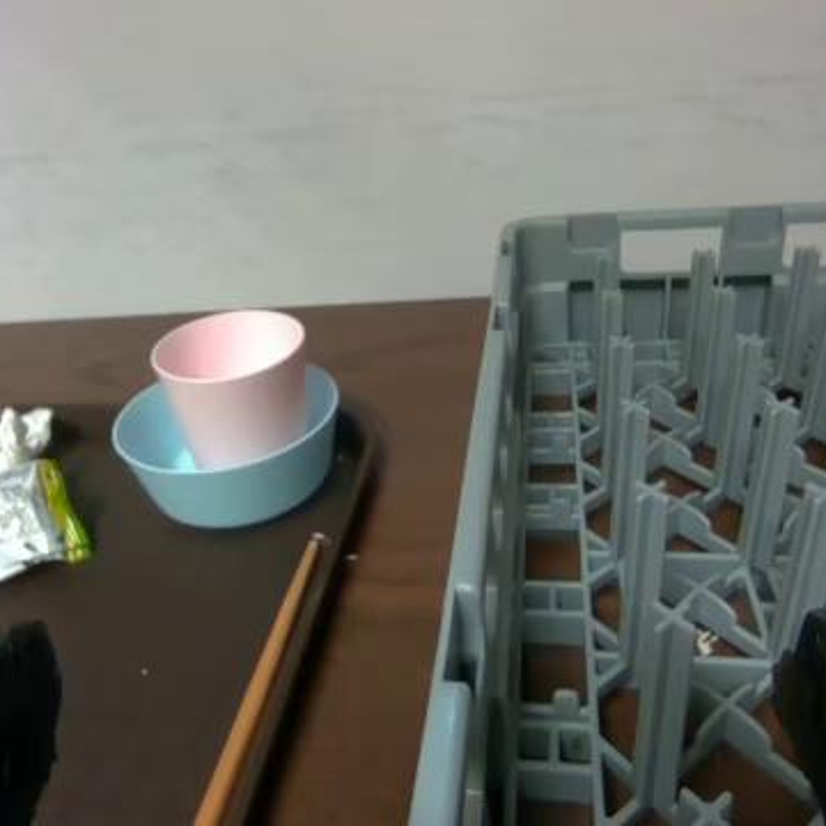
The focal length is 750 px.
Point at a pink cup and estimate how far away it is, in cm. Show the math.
Pixel: (239, 379)
Edge pixels: (175, 412), (301, 356)
Apparent span = √((301 − 175)² + (412 − 356)²) = 138 px
Actual span ≈ 6.6 cm
Depth = focal length × actual span ÷ apparent span = 750 × 6.6 ÷ 138 = 35.9 cm
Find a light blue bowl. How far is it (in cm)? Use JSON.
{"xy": [228, 496], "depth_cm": 36.0}
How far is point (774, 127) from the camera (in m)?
0.529
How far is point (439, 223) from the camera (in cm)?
58.7
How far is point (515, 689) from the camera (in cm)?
25.9
